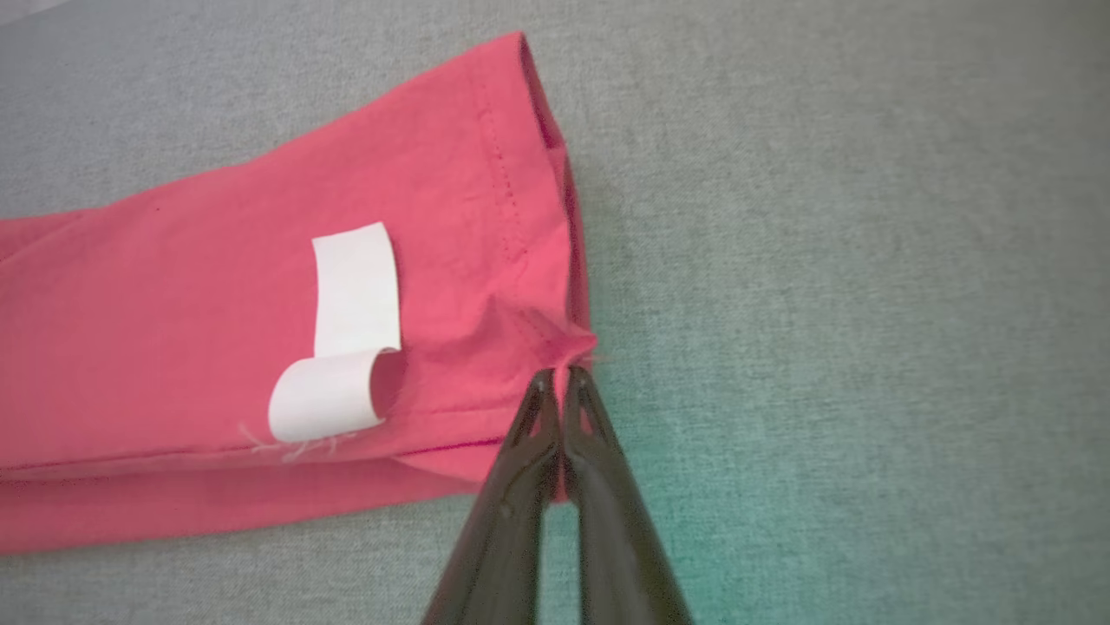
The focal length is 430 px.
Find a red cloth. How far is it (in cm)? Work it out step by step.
Location: (159, 283)
Endpoints: (250, 161), (313, 517)
Apparent size = sqrt((313 - 250)^2 + (517 - 161)^2) = 362 px
Physical size ≈ 12.3 cm
Depth = focal length * physical size / apparent size = 430 * 12.3 / 362 = 14.6 cm
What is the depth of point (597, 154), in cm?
15.2
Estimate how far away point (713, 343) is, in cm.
13.2
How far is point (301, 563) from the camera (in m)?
0.129
